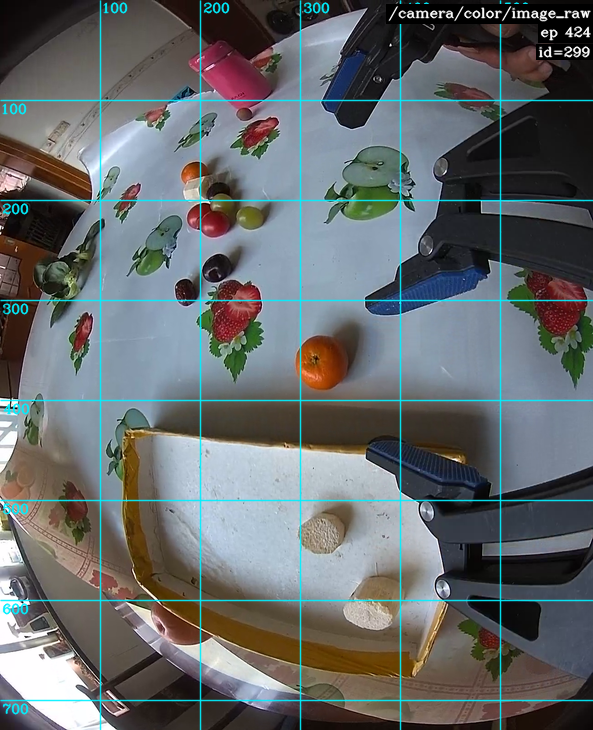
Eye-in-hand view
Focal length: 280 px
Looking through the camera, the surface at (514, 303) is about 143 millimeters away.
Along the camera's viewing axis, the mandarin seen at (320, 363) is 176 millimeters out.
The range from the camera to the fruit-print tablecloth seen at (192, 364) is 258 millimeters.
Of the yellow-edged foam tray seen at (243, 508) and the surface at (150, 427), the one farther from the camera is the surface at (150, 427).
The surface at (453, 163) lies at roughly 56 millimeters from the camera.
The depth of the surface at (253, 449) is 218 millimeters.
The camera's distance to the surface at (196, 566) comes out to 234 millimeters.
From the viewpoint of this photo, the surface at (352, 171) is 199 millimeters away.
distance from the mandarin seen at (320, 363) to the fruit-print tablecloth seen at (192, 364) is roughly 143 millimeters
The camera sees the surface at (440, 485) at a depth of 72 millimeters.
